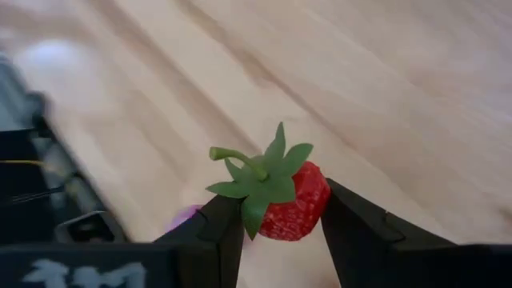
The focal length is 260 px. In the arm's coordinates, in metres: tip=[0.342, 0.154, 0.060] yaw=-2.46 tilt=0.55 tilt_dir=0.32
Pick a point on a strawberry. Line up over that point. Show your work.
Strawberry: at (280, 185)
Spot straight below the gripper: (326, 158)
Error right in the picture: about 0.009 m (measured parallel to the ground, though from here the point appears left of the landing spot)
Error up in the picture: about 0.009 m (measured parallel to the ground, though from here the point appears below the landing spot)
Picture right, in the arm's axes = (cos(yaw), sin(yaw)) = (cos(-2.46), sin(-2.46)) = (-0.777, -0.630)
Picture up, in the arm's axes = (-sin(yaw), cos(yaw)) = (0.630, -0.777)
Move = error right * picture right + error up * picture up = 0.009 * (-0.777, -0.630) + 0.009 * (0.630, -0.777) = (-0.001, -0.013) m
New position = tip + move = (0.342, 0.154) + (-0.001, -0.013) = (0.341, 0.141) m
Length of the move = sqrt((-0.001)^2 + (-0.013)^2) = 0.013 m
Lined up to begin with (within 0.02 m)? 0.013 < 0.02, so yes
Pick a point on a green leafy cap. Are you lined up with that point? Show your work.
Green leafy cap: at (262, 184)
Spot straight below the gripper: (326, 158)
Error right in the picture: about 0.003 m
Error up in the picture: about 0.010 m (measured parallel to the ground, though from here the point appears below the landing spot)
Picture right, in the arm's axes = (cos(yaw), sin(yaw)) = (cos(-2.46), sin(-2.46)) = (-0.777, -0.630)
Picture up, in the arm's axes = (-sin(yaw), cos(yaw)) = (0.630, -0.777)
Move = error right * picture right + error up * picture up = 0.003 * (-0.777, -0.630) + 0.010 * (0.630, -0.777) = (0.004, -0.010) m
New position = tip + move = (0.342, 0.154) + (0.004, -0.010) = (0.346, 0.144) m
Length of the move = sqrt(0.004^2 + (-0.010)^2) = 0.011 m
Lined up (within 0.02 m)? 0.011 < 0.02, so yes
